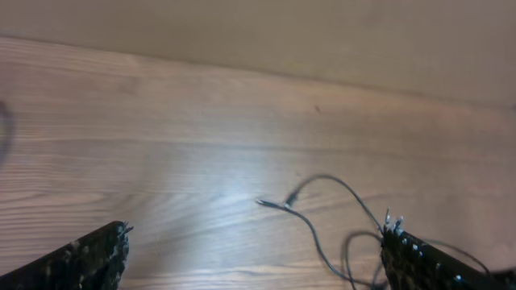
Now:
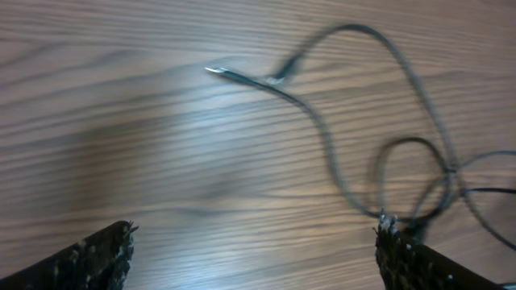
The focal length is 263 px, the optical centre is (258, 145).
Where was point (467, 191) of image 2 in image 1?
hidden
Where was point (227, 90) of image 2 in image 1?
[263, 211]
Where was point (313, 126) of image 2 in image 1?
[308, 227]
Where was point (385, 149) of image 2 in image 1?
[349, 239]
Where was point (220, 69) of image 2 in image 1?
[261, 200]
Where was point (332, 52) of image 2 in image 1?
[313, 189]
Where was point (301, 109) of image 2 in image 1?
[301, 218]
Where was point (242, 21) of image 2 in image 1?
[270, 178]
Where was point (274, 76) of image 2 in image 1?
[285, 202]
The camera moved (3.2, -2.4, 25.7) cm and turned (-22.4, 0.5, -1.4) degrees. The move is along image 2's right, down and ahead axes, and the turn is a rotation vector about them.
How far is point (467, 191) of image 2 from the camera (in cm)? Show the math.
In image 1: hidden, so can't triangulate
Depth ≈ 32.7 cm
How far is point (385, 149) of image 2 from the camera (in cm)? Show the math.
In image 1: (349, 239)
Lens distortion: small
Without the rotation = (349, 239) rotated by (22.4, -0.5, 1.4) degrees = (340, 134)
Shift in x = 340 - 385 = -45 px
Pixels from centre = 340 - 258 = 82 px
Depth = (focal length · move right - pixels from centre · move ahead) / shift = (263 · 3.2 - 82 · 25.7) / (-45) = (841.6 - 2107.4) / (-45) = -1265.8 / (-45) = 28.1 cm
